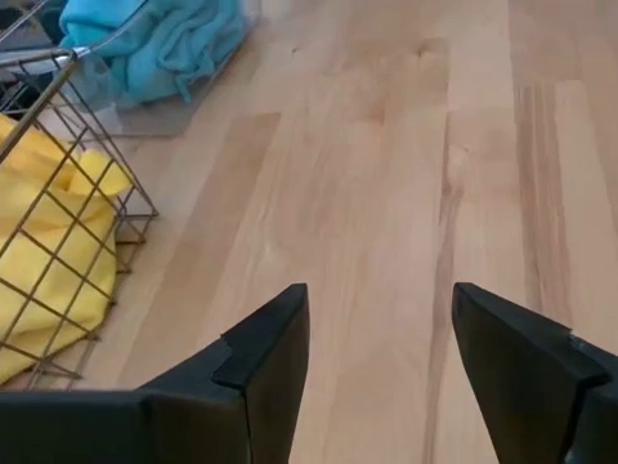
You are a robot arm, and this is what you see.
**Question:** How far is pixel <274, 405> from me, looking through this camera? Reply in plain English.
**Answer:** The depth is 7.5 centimetres.

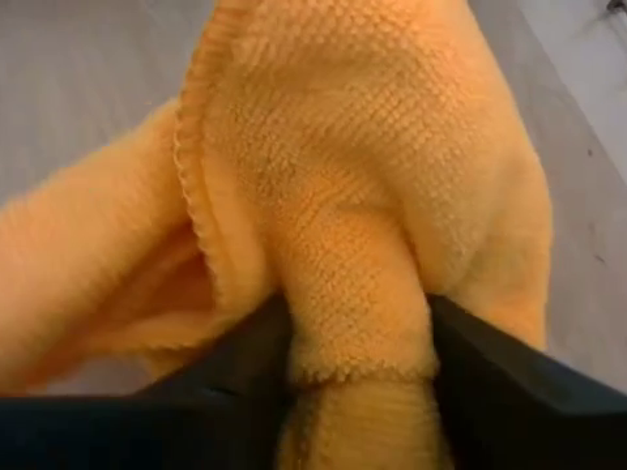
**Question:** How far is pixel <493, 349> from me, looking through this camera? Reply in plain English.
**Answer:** The depth is 7.4 centimetres.

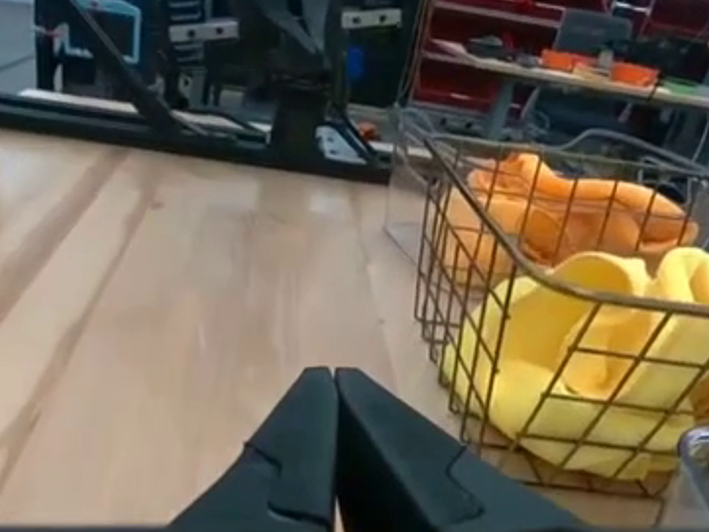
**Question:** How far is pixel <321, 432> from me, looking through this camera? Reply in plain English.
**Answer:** The depth is 7.9 centimetres.

